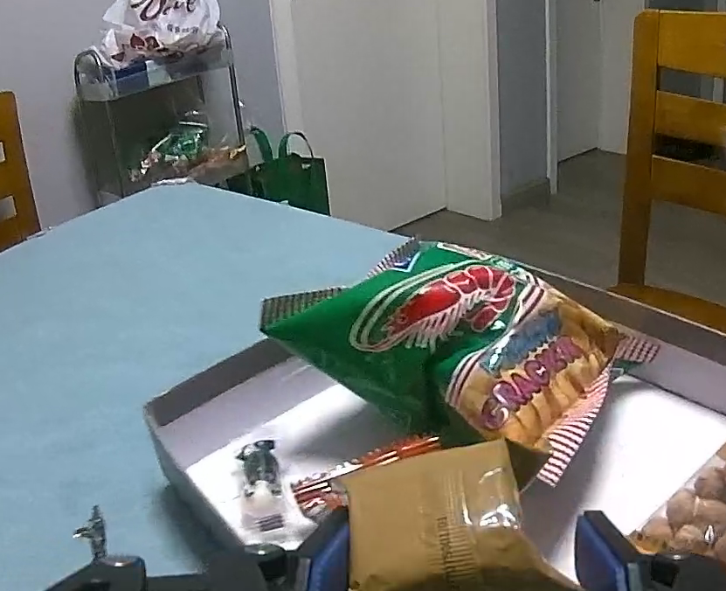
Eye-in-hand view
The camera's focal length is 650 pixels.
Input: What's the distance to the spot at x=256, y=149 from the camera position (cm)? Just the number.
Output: 179.5
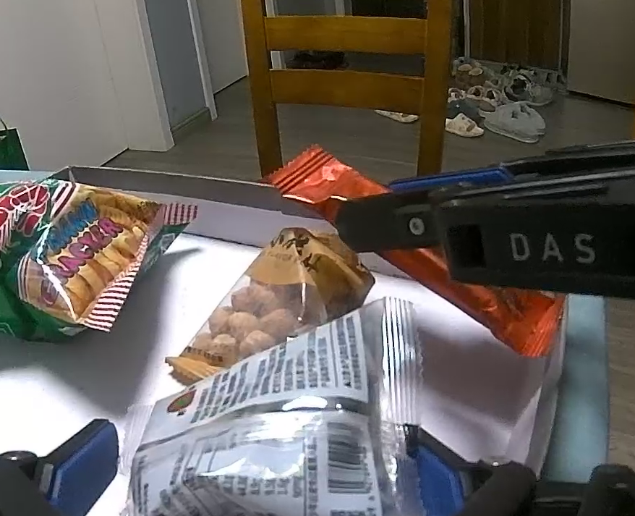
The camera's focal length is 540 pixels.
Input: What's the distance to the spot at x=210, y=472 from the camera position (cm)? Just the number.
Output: 10.6
